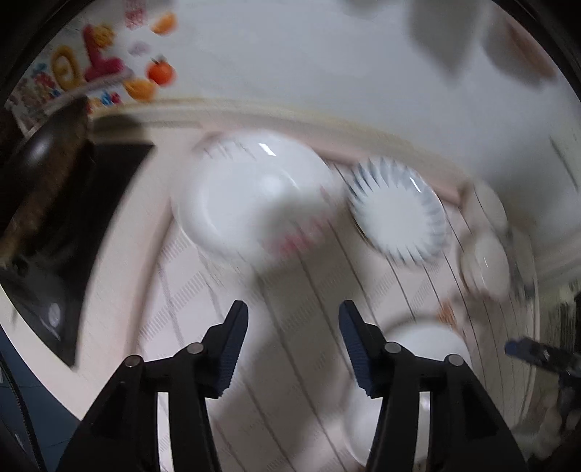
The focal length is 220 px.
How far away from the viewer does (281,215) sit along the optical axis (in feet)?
1.04

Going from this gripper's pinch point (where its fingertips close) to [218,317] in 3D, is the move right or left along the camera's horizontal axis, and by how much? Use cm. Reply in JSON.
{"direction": "left", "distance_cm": 9.1}

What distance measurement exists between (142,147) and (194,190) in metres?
0.18

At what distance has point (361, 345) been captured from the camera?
0.272 feet

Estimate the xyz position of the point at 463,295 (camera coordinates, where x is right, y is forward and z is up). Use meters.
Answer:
(0.317, 0.313, -0.093)

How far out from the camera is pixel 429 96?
25.8cm

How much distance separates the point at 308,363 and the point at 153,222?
29.6cm

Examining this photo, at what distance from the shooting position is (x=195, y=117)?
0.37 m

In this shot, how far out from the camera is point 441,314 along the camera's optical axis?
0.30 metres

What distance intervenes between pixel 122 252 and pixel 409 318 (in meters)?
0.44

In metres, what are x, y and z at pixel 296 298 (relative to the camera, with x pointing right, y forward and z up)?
(0.006, 0.279, -0.069)

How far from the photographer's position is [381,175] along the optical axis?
0.37 meters

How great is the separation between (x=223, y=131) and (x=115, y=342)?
1.307 ft

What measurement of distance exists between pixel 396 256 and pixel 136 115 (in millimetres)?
612

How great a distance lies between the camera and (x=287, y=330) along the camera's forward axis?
26.3 cm

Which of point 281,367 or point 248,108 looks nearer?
point 281,367

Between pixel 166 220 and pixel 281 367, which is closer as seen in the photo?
pixel 281 367

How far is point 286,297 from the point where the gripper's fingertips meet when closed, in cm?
15.1

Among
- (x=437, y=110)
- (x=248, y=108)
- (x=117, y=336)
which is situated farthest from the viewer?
(x=248, y=108)

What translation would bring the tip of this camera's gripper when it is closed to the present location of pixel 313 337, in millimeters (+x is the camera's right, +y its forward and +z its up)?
(28, 133, -82)

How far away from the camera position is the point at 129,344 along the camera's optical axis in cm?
22.2

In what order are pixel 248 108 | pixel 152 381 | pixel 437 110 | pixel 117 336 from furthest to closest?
1. pixel 248 108
2. pixel 437 110
3. pixel 117 336
4. pixel 152 381

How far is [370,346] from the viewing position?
3.17 inches

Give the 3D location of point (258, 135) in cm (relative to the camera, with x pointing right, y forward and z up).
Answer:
(-5.7, 33.8, 18.4)

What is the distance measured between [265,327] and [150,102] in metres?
0.51

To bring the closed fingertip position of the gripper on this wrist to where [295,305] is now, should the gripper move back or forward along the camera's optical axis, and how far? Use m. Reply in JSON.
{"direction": "forward", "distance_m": 0.145}

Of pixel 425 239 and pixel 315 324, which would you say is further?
pixel 425 239
